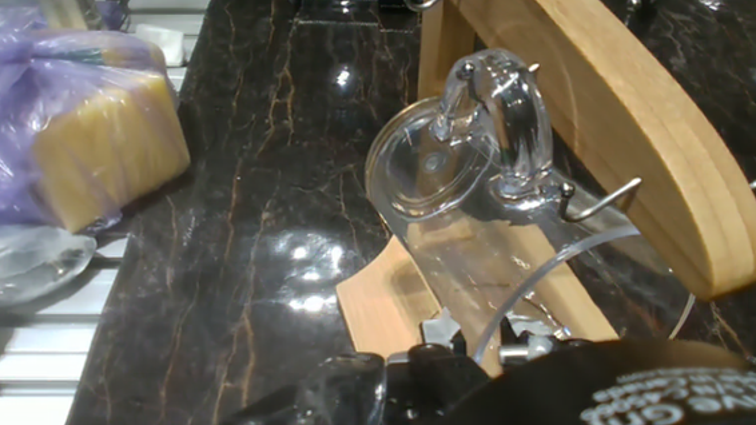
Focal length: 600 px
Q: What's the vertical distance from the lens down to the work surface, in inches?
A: 12.9 inches
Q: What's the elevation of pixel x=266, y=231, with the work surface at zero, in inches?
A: 0.0 inches
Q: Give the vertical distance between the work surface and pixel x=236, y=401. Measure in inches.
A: 0.0 inches
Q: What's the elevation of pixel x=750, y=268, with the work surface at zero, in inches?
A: 7.8 inches
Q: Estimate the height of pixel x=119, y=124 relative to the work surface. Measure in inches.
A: 2.9 inches
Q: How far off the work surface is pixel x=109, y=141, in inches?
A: 2.6 inches
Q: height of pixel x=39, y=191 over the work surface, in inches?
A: 2.4 inches
